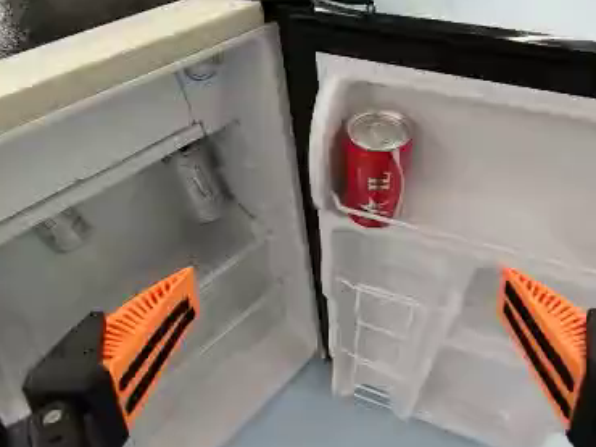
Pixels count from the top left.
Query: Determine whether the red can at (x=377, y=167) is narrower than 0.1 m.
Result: Yes
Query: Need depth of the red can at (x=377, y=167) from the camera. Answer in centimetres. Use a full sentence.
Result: The camera sees the red can at (x=377, y=167) at a depth of 31.0 cm.
